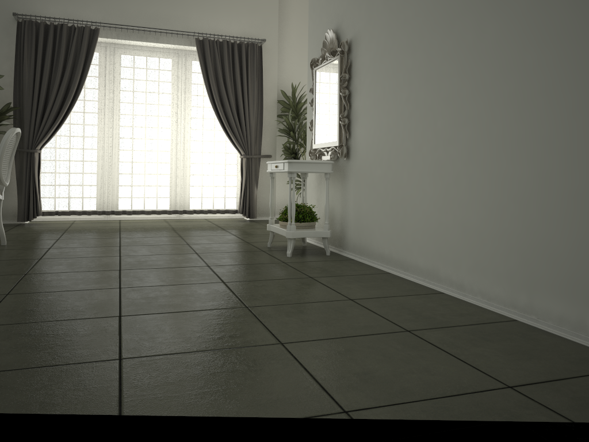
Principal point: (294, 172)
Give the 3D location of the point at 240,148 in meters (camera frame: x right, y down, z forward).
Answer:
(-0.76, -0.34, 7.21)

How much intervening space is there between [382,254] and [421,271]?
1.69ft

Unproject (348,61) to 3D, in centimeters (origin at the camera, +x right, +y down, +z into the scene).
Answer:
(46, -94, 430)

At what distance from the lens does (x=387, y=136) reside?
370 cm

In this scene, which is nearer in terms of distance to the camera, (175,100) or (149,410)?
(149,410)

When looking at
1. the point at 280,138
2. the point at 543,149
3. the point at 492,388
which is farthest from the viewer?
the point at 280,138

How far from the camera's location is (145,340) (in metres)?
2.05

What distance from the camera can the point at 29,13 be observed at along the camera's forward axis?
662cm

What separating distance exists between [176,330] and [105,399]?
0.67 m

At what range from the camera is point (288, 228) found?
4233mm

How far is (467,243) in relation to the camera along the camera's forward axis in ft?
9.31

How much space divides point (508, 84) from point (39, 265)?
3.30 metres

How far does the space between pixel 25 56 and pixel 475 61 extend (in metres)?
5.73

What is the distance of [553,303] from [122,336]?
1.88 m

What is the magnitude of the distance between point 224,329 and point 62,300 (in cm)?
102

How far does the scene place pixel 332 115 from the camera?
4.52 m

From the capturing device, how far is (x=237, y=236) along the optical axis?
18.1 feet

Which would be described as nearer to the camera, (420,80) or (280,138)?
(420,80)

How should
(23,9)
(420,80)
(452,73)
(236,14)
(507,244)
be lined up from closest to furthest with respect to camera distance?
(507,244) → (452,73) → (420,80) → (23,9) → (236,14)

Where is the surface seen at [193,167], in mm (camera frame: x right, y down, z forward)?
(-1432, -74, 7203)

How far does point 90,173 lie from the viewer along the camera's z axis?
266 inches

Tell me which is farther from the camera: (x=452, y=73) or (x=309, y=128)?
(x=309, y=128)

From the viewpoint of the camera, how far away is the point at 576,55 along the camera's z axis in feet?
7.14
